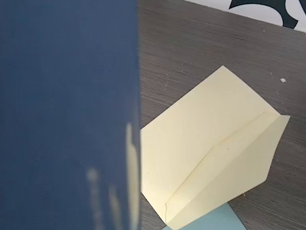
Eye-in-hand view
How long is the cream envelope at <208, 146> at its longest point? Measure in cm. 21.7 centimetres
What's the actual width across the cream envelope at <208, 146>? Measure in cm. 14.9 centimetres
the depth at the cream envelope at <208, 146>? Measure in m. 0.360 metres
